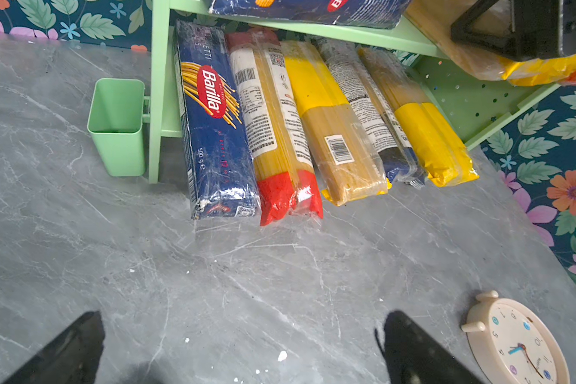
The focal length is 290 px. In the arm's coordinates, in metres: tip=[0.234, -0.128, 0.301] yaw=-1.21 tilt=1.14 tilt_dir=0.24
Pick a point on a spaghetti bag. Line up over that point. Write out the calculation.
Spaghetti bag: pixel (217, 152)
Where the gripper would land: (173, 383)
Gap right in the image ≈ 0.006 m
Gap up in the image ≈ 0.168 m
Image right, in the arm's axes = (cos(yaw), sin(yaw)) = (cos(-1.21), sin(-1.21)) = (0.353, -0.936)
Image up, in the arm's axes = (-sin(yaw), cos(yaw)) = (0.936, 0.353)
Move = gap right * image right + gap up * image up = 0.006 * (0.353, -0.936) + 0.168 * (0.936, 0.353) = (0.159, 0.054) m
New position = tip + move = (0.234, -0.128) + (0.159, 0.054) = (0.393, -0.074) m
Length of the move = sqrt(0.159^2 + 0.054^2) = 0.168 m
Lined up before the move (within 0.02 m)? 0.168 >= 0.02, so no
